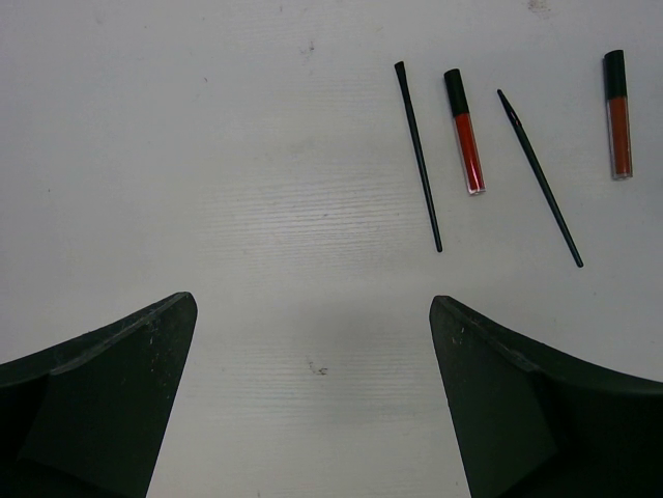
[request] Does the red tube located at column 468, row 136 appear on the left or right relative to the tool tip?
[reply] right
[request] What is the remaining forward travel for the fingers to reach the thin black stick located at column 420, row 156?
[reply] 19.4 cm
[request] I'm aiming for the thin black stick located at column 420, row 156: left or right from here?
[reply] right
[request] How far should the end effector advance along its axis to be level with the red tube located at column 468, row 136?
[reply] 20.0 cm
